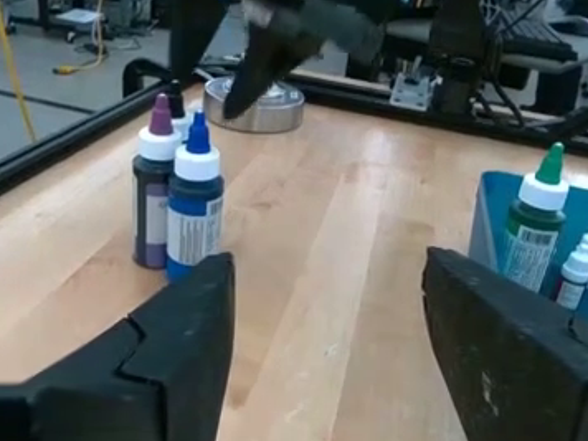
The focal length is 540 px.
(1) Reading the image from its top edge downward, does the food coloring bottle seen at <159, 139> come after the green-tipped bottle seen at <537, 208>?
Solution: no
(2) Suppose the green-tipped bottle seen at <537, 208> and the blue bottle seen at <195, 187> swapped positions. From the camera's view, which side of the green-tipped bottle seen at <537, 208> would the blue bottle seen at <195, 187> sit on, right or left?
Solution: right
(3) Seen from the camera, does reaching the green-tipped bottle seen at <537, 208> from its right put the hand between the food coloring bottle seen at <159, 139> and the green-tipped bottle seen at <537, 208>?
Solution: no
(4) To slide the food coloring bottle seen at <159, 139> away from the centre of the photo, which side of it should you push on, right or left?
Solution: right
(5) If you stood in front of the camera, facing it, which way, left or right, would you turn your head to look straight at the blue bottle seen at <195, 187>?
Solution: right
